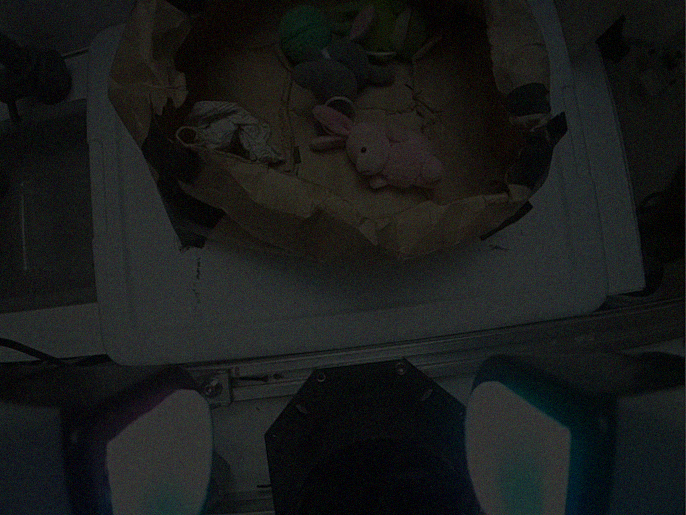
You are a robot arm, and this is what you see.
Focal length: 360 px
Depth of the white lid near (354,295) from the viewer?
279 mm
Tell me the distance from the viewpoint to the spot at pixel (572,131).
281 mm
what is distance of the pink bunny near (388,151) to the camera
256 mm
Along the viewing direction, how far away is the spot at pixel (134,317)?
285 mm
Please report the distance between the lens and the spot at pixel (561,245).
279 mm
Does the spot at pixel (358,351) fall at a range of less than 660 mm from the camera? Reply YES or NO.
YES
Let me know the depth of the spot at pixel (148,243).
288 mm
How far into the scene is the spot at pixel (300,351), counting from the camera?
279 mm
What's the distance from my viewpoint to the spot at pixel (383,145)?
254 mm
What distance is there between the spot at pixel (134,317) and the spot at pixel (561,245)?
354 mm
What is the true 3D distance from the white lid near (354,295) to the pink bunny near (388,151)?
111 mm
